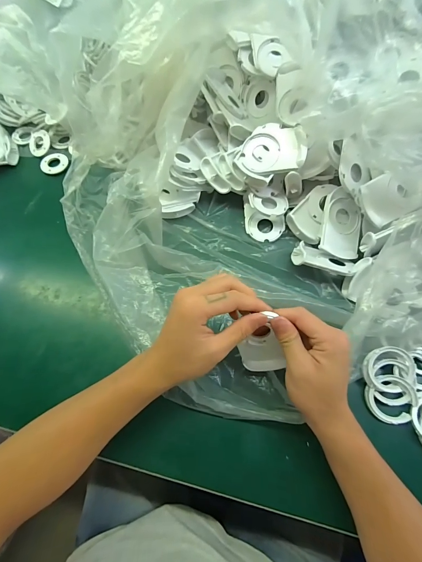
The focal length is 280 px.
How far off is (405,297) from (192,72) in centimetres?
40.3

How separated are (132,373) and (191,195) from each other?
27.4 centimetres

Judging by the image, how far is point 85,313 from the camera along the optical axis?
37.4 cm

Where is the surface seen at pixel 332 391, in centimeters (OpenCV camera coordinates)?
(10.9, 10.0, 25.3)

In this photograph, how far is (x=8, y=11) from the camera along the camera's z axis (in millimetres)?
435

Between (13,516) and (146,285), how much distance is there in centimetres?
25.5

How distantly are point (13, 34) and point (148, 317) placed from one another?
0.48 metres

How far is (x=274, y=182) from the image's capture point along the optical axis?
416 millimetres

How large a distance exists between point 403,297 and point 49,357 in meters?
0.45

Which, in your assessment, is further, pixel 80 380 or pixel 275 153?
pixel 275 153

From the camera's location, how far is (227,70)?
1.423 ft

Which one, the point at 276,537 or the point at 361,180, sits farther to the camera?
the point at 276,537

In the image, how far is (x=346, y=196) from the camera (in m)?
0.39

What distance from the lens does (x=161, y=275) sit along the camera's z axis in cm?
38.7

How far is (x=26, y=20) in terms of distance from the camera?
43.4 cm

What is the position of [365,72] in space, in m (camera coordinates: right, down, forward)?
(0.200, -0.270, 0.365)

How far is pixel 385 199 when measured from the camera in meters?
0.35

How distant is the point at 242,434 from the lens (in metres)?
0.32

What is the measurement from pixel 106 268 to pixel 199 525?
15.65 inches

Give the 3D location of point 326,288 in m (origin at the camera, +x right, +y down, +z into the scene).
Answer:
(0.158, 0.010, 0.385)

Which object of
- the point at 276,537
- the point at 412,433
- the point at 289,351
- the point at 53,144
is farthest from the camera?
the point at 53,144

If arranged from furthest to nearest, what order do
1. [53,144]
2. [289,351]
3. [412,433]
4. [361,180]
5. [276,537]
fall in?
[53,144]
[276,537]
[361,180]
[412,433]
[289,351]

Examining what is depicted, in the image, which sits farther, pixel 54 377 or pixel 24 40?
pixel 24 40
